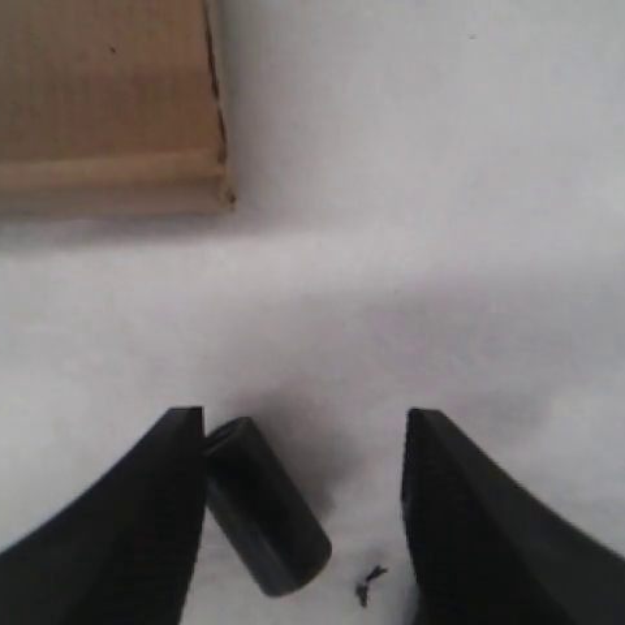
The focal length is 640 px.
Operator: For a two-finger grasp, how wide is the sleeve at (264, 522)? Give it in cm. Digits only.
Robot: 1.7
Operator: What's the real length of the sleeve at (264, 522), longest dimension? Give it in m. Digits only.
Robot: 0.035
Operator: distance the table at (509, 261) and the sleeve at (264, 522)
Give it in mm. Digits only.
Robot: 83
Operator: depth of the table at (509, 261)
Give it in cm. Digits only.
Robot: 15.6
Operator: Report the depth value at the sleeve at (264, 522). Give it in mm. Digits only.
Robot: 127
